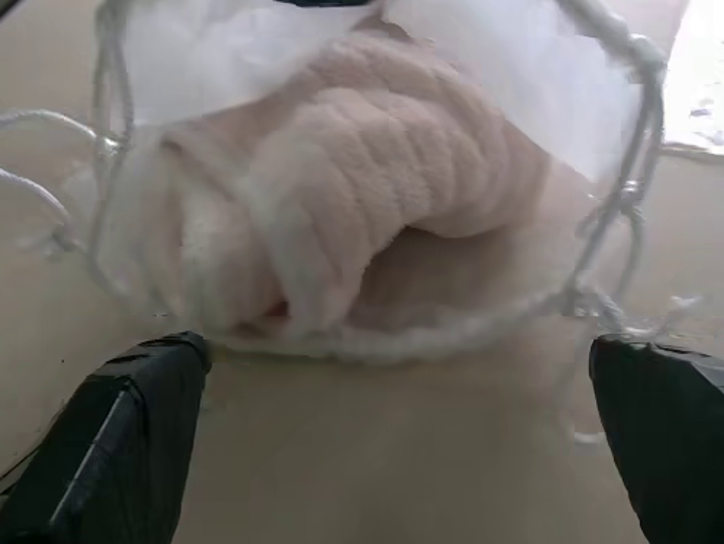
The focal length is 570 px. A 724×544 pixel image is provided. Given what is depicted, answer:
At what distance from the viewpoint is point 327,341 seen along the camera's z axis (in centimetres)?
18.0

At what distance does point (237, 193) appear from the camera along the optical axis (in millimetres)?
155

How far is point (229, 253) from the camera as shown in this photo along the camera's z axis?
0.152 metres

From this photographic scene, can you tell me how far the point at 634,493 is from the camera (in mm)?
86

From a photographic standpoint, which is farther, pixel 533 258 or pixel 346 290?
pixel 533 258

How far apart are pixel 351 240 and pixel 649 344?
8.4cm

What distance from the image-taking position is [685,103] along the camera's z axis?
0.254m

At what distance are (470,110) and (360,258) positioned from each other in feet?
0.171

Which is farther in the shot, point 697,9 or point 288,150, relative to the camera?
point 697,9

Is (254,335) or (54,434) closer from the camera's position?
(54,434)

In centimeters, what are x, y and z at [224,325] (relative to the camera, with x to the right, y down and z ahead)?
(-4.0, 1.5, 16.3)

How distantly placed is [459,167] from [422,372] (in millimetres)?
61

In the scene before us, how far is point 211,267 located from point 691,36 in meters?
0.265

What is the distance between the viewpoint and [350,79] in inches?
6.37

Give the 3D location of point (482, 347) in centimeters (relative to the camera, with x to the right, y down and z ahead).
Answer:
(3.7, 2.3, 17.8)

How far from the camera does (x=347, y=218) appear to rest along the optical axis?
0.152 m

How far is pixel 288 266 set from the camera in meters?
0.152

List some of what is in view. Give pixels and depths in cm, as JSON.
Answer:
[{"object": "towel", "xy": [359, 193], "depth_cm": 15.2}]
